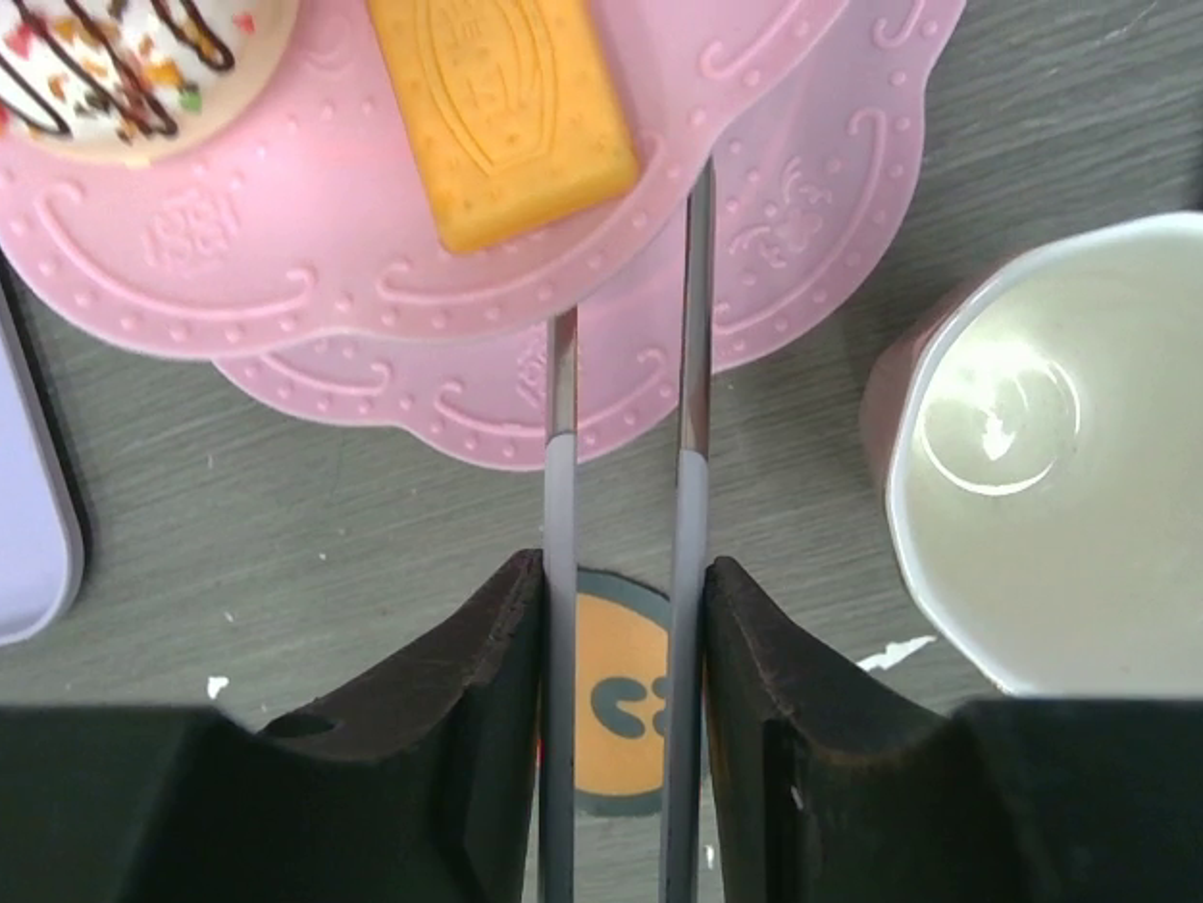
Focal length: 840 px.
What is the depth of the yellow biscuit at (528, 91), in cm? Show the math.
True span ≈ 3.3 cm
Opposite edges: (407, 130), (607, 67)
Span in the image = √((607 − 407)² + (130 − 67)²) = 210 px
Depth = focal length × true span / span in the image = 840 × 3.3 / 210 = 13.2 cm
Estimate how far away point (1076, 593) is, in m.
0.169
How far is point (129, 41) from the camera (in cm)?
11.9
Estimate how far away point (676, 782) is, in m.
0.132
